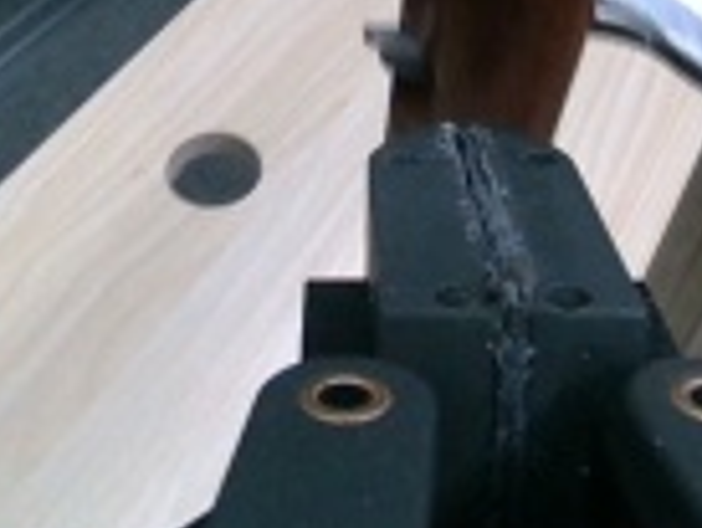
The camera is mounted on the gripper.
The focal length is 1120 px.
From the camera, how far is point <561, 417>? Report lengths in millimeters. Roughly is fine. Number only.
=> 81
Work out how far point <28, 376> is from the camera's viewpoint. Report lengths in millimeters. Roughly is fine. Number only.
=> 516
Report the depth value at point <340, 402>. Report lengths in millimeters. Roughly is fine. Number only.
=> 74
How far do you reckon point <28, 376> is from point <340, 402>? Report lengths in millimeters. Roughly is fine. Number only.
=> 468
Which is the more distant of point <7, 140> and point <330, 187>?
=> point <7, 140>
Let me know the depth of point <33, 253>. Report lengths in millimeters. Roughly is fine. Number only.
=> 553
Please tell me the depth of point <156, 484> as seen from the camera. Report lengths in millimeters. Roughly is fine. Number only.
=> 492
